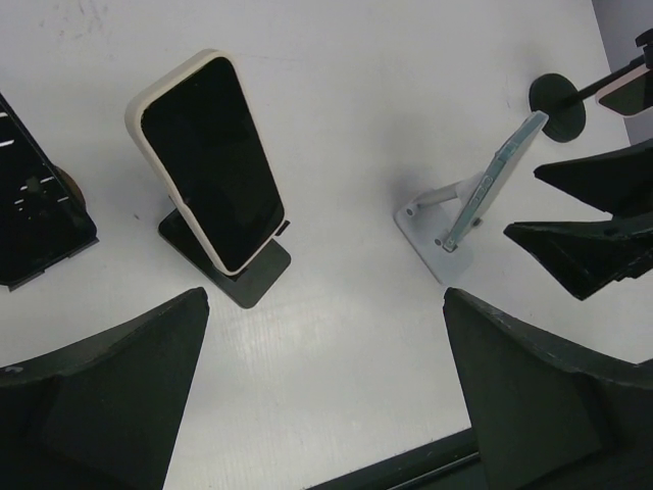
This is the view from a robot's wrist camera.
Of the gripper's right or left sides in the wrist camera view, which one has the phone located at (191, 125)?
left
For someone facing the lens head-on, which arm, right or left, would have to reach across their body to touch the phone?
left
